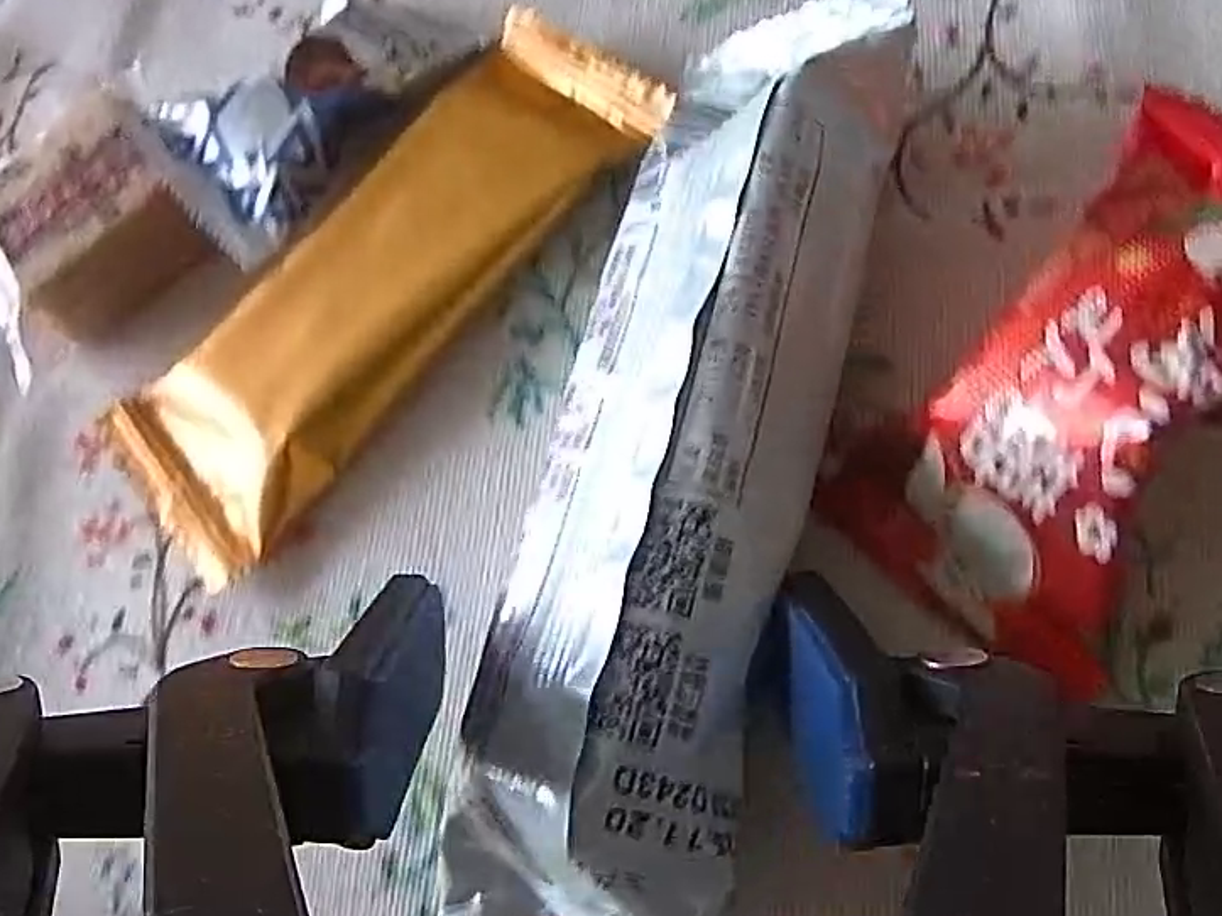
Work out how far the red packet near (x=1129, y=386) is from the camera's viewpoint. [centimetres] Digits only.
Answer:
14
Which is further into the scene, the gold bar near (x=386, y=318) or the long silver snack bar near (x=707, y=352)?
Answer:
gold bar
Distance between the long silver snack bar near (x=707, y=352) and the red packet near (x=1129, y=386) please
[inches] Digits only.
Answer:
2
